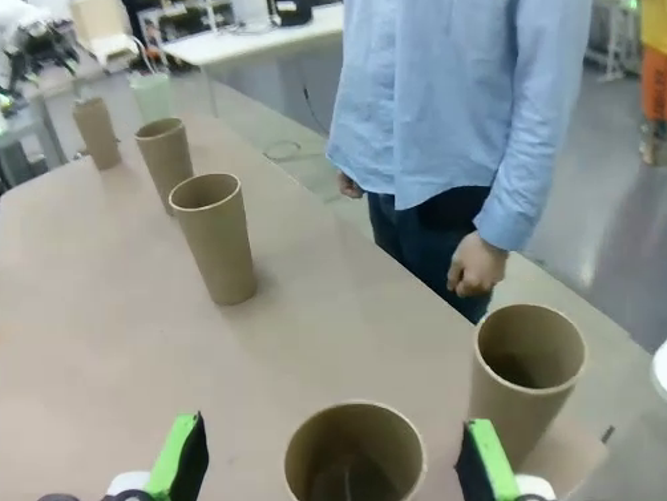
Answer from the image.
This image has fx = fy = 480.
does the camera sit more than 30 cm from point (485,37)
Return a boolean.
True
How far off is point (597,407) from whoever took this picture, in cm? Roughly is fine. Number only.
126
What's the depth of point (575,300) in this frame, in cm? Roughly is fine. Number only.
160
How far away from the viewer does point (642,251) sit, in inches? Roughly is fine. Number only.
67
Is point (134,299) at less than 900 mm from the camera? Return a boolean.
True
